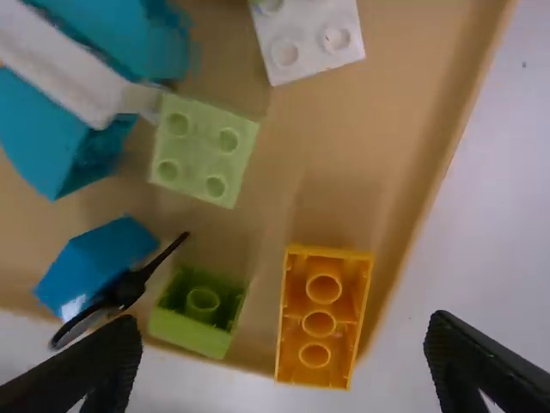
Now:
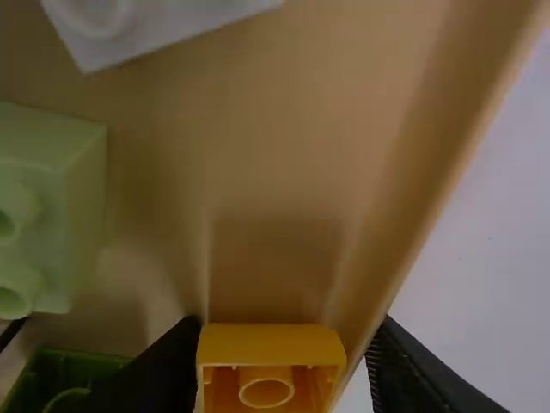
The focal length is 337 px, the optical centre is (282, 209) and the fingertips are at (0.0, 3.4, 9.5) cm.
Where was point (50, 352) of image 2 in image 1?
[188, 267]
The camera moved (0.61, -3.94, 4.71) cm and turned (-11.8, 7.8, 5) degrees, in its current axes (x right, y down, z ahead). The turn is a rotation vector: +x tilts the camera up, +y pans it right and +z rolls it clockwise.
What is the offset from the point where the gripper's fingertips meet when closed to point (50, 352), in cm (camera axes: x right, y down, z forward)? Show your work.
Match in image 1: (188, 267)
Lens distortion: small
With the camera's turn undone = (188, 267) rotated by (11.8, -7.8, -5) degrees = (141, 208)
Disparity in y = 208 - 352 = -144 px
Pixels from centre = 208 - 209 = -1 px
Depth = (focal length × move down - pixels from centre × move ahead) / disparity = (337 × (-3.94) - (-1) × 4.71) / (-144) = (-1327.78 - (-4.71)) / (-144) = -1323.07 / (-144) = 9.2 cm
Right of the camera ≈ -6.5 cm
Down from the camera ≈ 4.0 cm
Offset = (right, down, depth) - fingertips = (-6.5, 4.0, 9.2) - (0.0, 3.4, 9.5) = (-6.5, 0.6, -0.3) cm
Is that point where the fingertips would close? no
